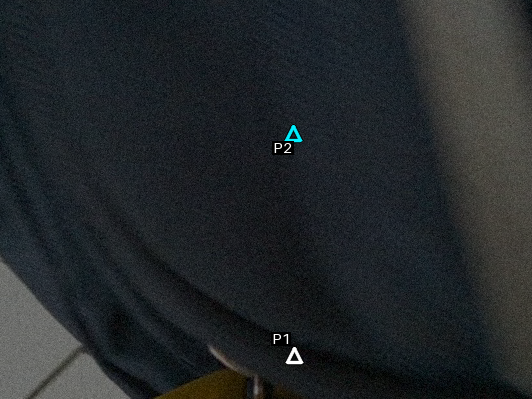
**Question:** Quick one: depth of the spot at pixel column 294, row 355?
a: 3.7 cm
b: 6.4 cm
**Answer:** b

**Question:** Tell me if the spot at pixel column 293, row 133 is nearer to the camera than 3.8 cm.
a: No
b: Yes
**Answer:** a

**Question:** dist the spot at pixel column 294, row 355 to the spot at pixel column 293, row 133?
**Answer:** 2.8 cm.

